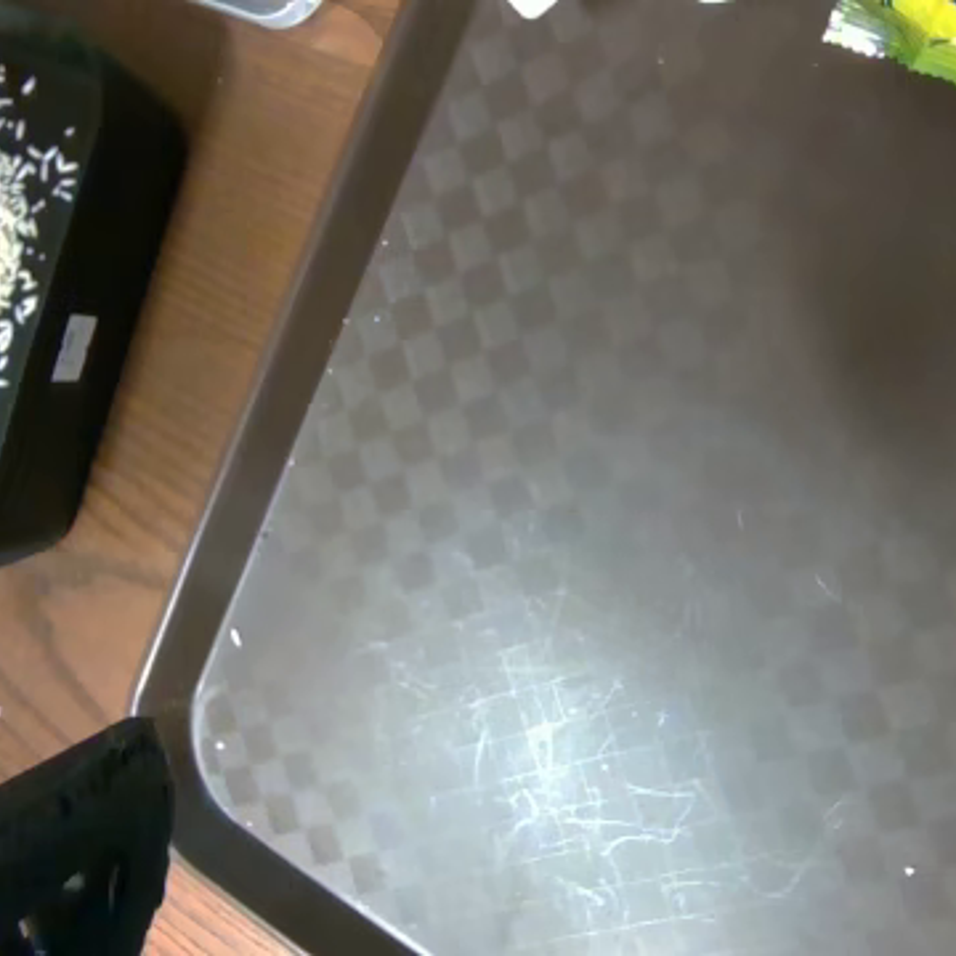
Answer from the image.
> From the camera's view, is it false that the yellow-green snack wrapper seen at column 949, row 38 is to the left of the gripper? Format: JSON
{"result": "yes"}
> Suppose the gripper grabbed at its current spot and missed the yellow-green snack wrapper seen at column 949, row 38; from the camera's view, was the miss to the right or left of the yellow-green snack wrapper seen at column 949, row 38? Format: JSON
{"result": "left"}
